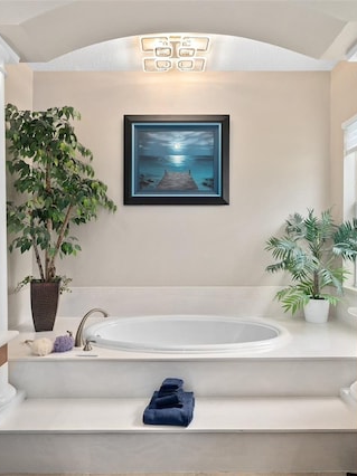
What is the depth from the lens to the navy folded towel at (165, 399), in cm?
228.7
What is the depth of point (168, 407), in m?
2.21
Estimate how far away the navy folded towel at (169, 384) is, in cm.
243.0
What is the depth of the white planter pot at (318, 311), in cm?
365.0
